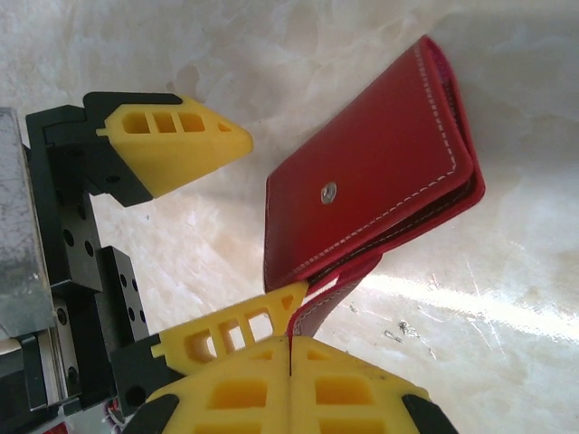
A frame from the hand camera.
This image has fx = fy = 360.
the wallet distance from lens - 115mm
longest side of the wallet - 104mm
